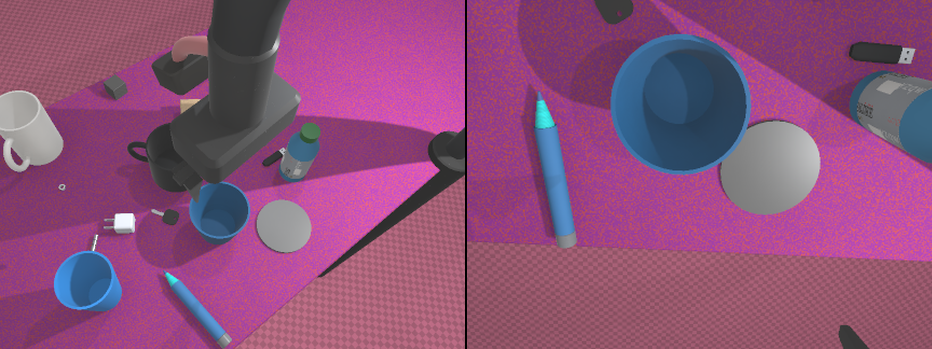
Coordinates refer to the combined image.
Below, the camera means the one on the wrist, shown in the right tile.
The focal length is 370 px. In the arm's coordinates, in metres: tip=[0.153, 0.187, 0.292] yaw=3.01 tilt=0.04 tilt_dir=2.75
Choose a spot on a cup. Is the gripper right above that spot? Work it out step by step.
Cup: at (680, 104)
Spot straight below the gripper: (665, 114)
Offset right in the image ≈ 0.014 m
Offset up in the image ≈ 0.010 m
Image right, in the arm's axes = (cos(yaw), sin(yaw)) = (cos(3.01), sin(3.01)) = (-0.991, 0.131)
Image up, in the arm's axes = (-sin(yaw), cos(yaw)) = (-0.131, -0.991)
Move = offset right × image right + offset up × image up = 0.014 × (-0.991, 0.131) + 0.010 × (-0.131, -0.991) = (-0.015, -0.008) m
Target = tip + move = (0.153, 0.187) + (-0.015, -0.008) = (0.138, 0.179) m
Distance to move = √((-0.015)² + (-0.008)²) = 0.017 m
Lined up (within 0.02 m)? 0.017 < 0.02, so yes
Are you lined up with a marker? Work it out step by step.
Marker: at (554, 175)
Spot straight below the gripper: (665, 114)
Offset right in the image ≈ -0.098 m
Offset up in the image ≈ -0.047 m
Image right, in the arm's axes = (cos(yaw), sin(yaw)) = (cos(3.01), sin(3.01)) = (-0.991, 0.131)
Image up, in the arm's axes = (-sin(yaw), cos(yaw)) = (-0.131, -0.991)
Move = offset right × image right + offset up × image up = -0.098 × (-0.991, 0.131) + (-0.047) × (-0.131, -0.991) = (0.103, 0.034) m
Target = tip + move = (0.153, 0.187) + (0.103, 0.034) = (0.256, 0.221) m
Distance to move = √(0.103² + 0.034²) = 0.108 m
Lined up (within 0.02 m)? 0.108 ≥ 0.02, so no
